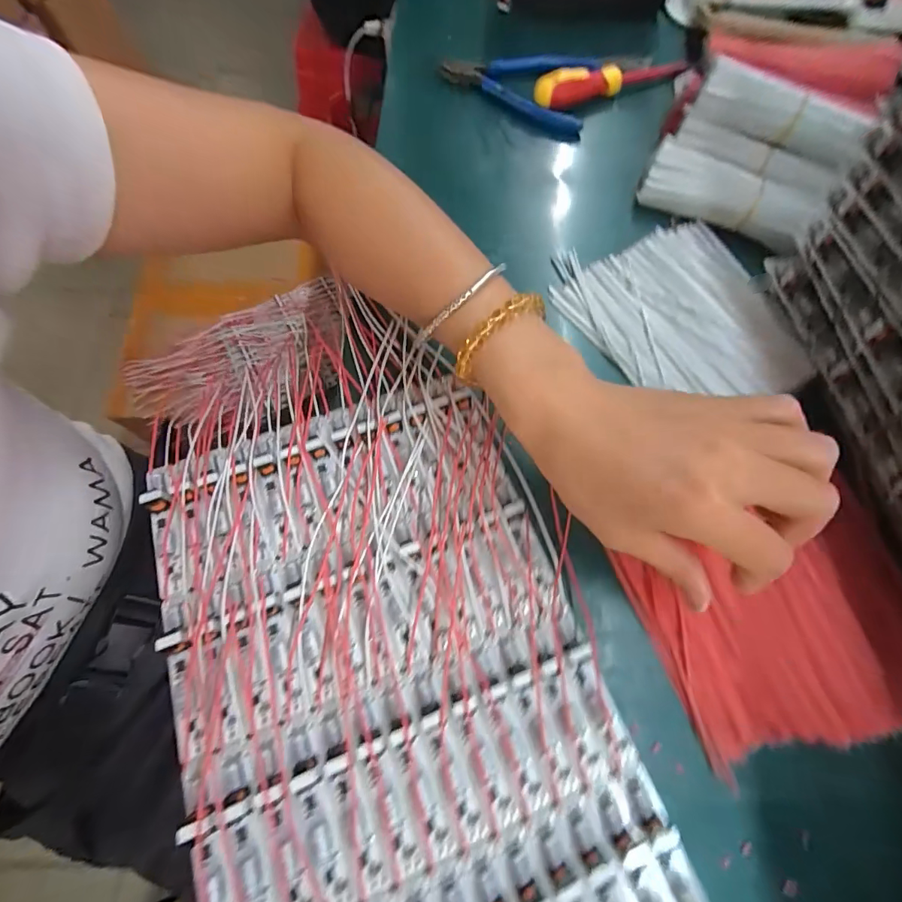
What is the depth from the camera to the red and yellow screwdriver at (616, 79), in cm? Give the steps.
Edge pixels: (534, 84), (687, 69)
Actual size across the view ≈ 13.3 cm
Size in the image = √((687 - 534)² + (84 - 69)²) = 154 px
Focal length ≈ 430 px
Distance = focal length · actual size / size in the image = 430 · 13.3 / 154 = 37.1 cm
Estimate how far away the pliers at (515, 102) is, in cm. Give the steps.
Edge pixels: (444, 78), (578, 118)
Actual size across the view ≈ 12.6 cm
Size in the image = √((578 - 444)² + (118 - 78)²) = 140 px
Distance = focal length · actual size / size in the image = 430 · 12.6 / 140 = 38.7 cm
